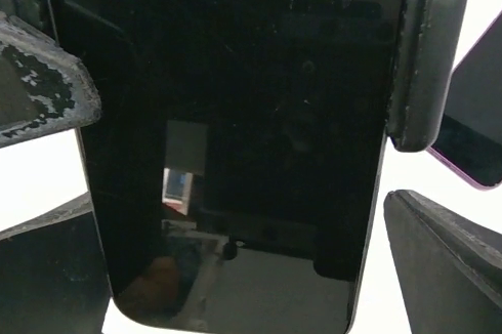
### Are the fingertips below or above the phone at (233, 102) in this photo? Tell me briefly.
In the photo, the fingertips are below the phone at (233, 102).

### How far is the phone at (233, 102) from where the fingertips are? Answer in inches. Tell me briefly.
Something like 2.7 in.

